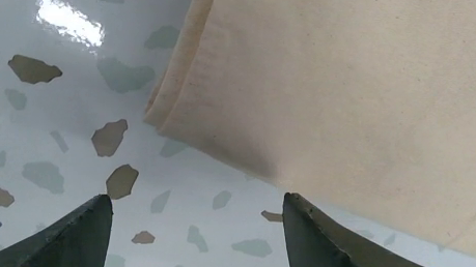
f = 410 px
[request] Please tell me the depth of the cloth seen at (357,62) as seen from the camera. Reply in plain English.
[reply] Its depth is about 6.4 inches.
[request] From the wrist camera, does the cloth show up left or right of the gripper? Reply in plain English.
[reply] Right!
